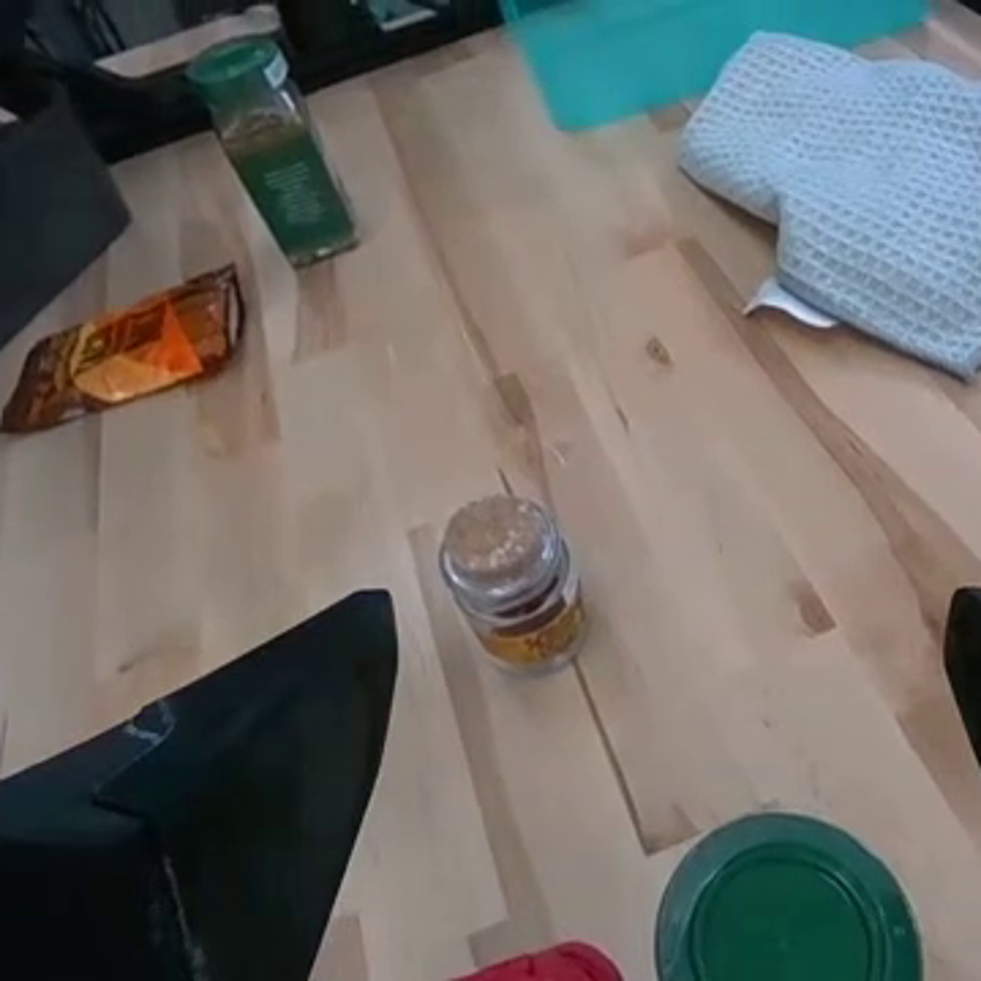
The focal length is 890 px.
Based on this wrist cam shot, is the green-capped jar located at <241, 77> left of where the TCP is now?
yes
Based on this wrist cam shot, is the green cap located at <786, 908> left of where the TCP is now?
no
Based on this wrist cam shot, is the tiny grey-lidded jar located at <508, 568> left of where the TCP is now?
yes
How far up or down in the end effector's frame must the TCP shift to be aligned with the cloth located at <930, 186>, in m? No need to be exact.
0.04 metres up
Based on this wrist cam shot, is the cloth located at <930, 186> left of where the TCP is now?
no
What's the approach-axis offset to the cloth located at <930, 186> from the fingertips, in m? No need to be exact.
0.32 metres
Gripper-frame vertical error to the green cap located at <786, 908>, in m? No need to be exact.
0.07 metres down
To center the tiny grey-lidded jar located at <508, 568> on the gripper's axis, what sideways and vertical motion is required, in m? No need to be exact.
0.04 metres left, 0.06 metres down
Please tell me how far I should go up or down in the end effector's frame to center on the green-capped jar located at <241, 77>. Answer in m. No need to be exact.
0.09 metres up
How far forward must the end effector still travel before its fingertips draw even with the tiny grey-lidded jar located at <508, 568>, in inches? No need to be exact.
6 inches
